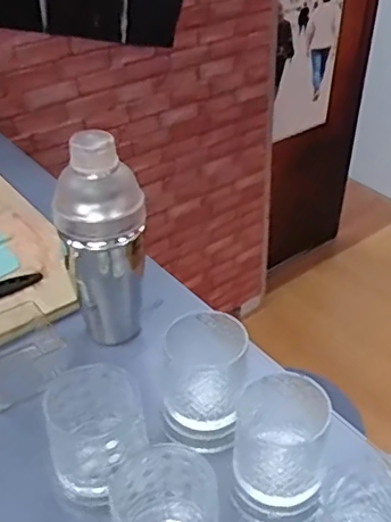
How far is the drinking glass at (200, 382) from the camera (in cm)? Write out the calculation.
Opposite edges: (214, 310), (202, 453)
Actual size ≈ 13.3 cm
Apparent size = √((214 − 202)² + (453 − 310)²) = 144 px
Focal length ≈ 630 px
Distance = focal length × actual size / apparent size = 630 × 13.3 / 144 = 58.2 cm
